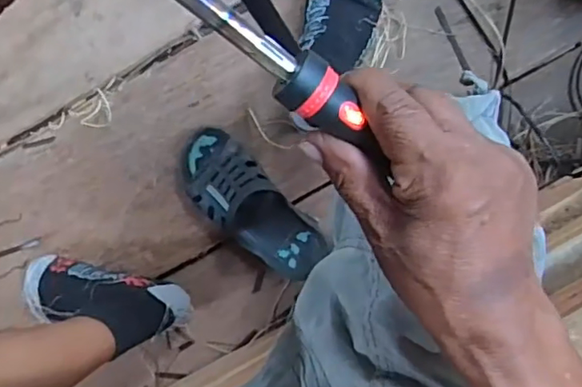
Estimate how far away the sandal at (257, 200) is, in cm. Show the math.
Edge pixels: (185, 145), (311, 270)
Real span ≈ 23.5 cm
Apparent span = √((311 − 185)² + (270 − 145)²) = 177 px
Focal length ≈ 560 px
Distance = focal length × real span ÷ apparent span = 560 × 23.5 ÷ 177 = 74.4 cm
